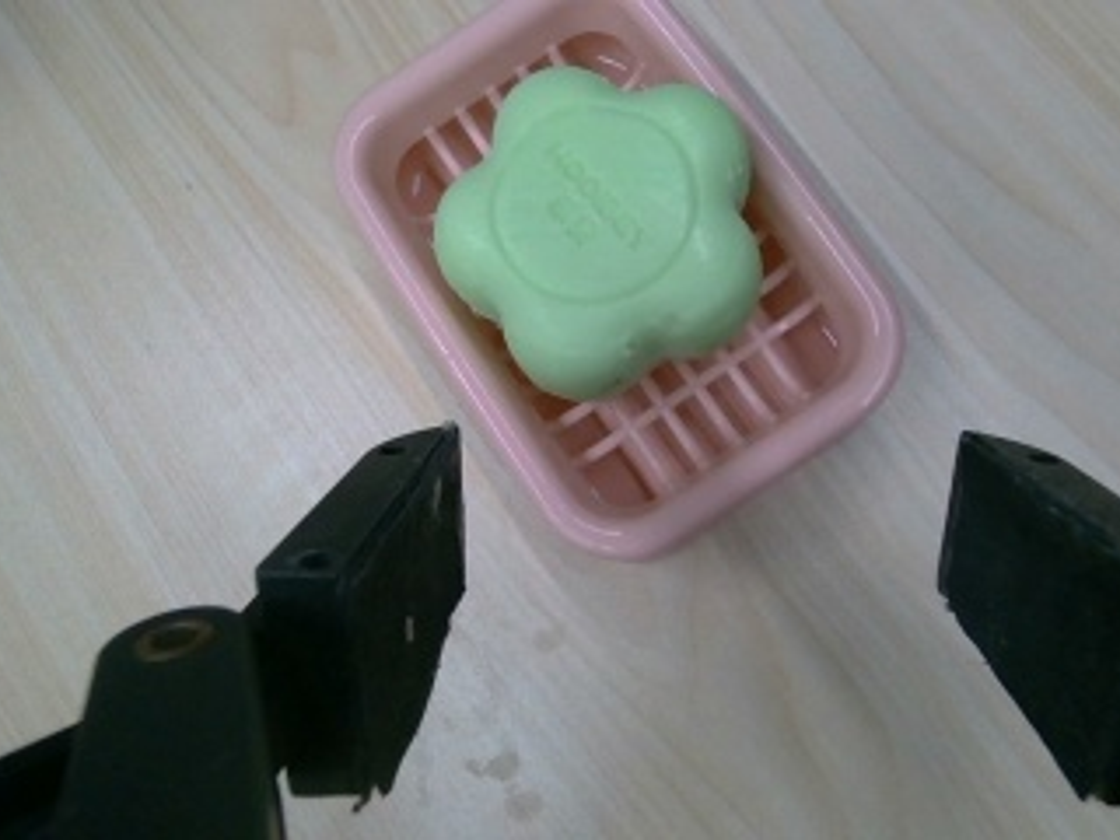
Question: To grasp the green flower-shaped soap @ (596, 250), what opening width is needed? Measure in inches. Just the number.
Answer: 2.3

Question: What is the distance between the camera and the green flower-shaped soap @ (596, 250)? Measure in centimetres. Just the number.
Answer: 14.0

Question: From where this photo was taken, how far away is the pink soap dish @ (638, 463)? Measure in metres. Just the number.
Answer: 0.173

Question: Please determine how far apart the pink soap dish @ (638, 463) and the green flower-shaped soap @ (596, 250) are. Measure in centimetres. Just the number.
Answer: 5.3

